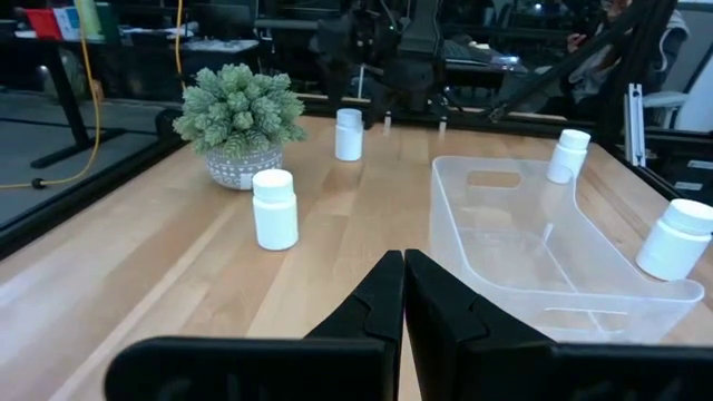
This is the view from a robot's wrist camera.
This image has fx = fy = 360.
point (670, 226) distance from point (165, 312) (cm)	45.5
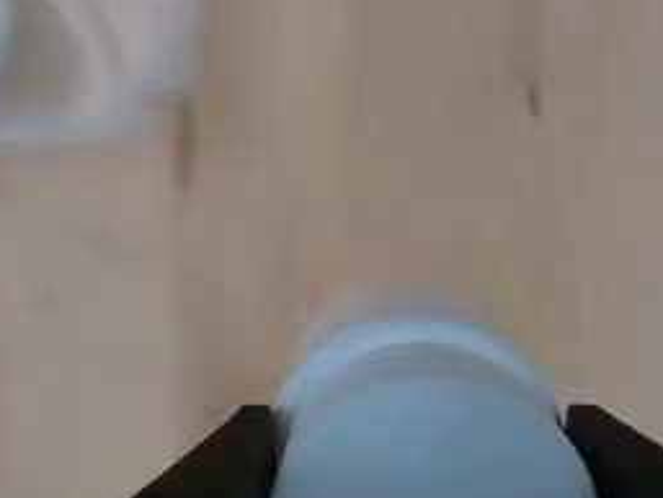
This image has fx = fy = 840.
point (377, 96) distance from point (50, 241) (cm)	9.6
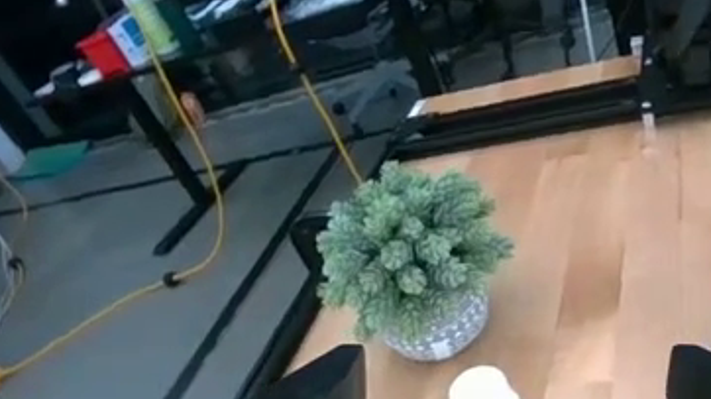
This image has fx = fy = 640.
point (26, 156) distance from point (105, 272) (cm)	237.8
